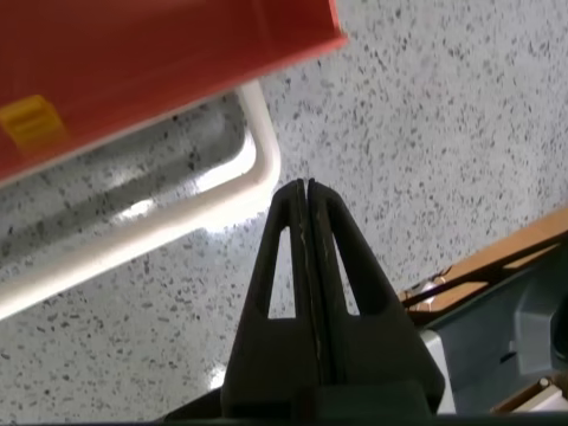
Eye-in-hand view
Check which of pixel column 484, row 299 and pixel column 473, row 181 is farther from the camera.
pixel column 484, row 299
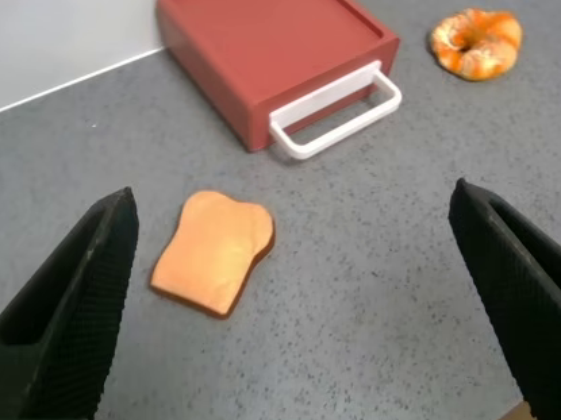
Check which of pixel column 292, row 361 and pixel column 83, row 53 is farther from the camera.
pixel column 83, row 53
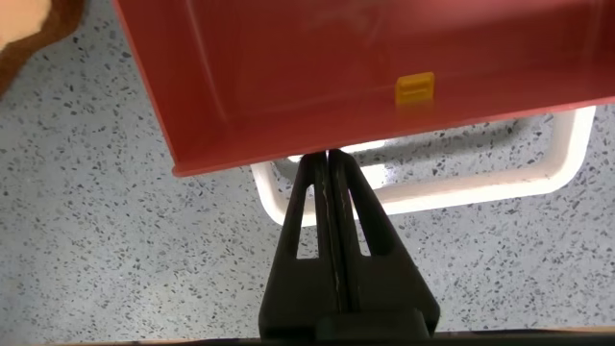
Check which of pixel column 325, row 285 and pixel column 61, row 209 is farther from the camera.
pixel column 61, row 209
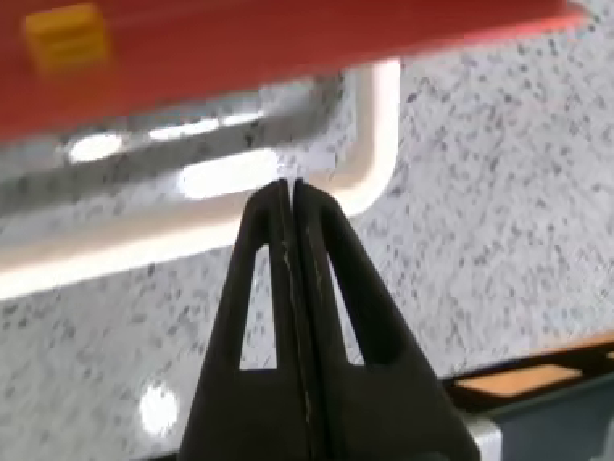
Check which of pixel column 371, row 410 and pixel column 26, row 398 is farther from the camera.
pixel column 26, row 398
